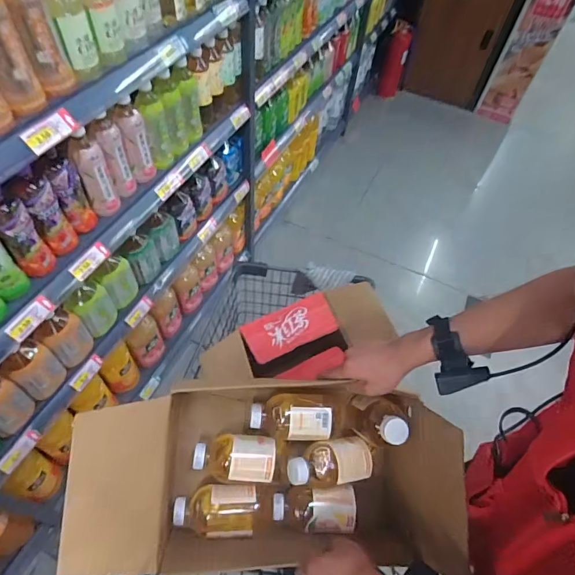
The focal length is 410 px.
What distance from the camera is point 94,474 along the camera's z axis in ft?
1.731

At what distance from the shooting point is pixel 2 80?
2.016ft

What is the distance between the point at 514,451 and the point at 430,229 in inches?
73.34

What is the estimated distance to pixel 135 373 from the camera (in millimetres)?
1353

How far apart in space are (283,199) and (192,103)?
971 millimetres

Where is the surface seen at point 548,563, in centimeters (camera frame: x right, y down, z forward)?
(23.5, 24.8, 37.2)

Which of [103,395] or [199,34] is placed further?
[103,395]

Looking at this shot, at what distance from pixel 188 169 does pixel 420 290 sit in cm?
138.6

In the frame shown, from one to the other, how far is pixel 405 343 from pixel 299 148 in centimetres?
159.1

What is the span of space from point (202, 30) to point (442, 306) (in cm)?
160.2

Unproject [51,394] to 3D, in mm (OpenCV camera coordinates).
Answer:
(-568, 257, 994)

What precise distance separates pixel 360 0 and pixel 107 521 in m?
2.158

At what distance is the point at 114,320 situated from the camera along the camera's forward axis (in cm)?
113.4

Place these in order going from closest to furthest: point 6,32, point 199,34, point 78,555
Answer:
point 78,555 < point 6,32 < point 199,34

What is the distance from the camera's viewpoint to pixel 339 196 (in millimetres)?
2189

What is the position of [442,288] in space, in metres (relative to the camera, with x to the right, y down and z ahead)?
(0.781, 0.004, 2.077)

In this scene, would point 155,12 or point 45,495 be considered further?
point 45,495

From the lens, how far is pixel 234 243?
1.649 m

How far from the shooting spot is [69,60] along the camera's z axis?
68.8 centimetres

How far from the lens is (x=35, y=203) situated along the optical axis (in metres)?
0.758

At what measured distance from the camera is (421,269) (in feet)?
6.903

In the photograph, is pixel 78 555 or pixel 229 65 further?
pixel 229 65

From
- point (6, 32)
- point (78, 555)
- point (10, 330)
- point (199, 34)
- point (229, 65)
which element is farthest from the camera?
point (229, 65)
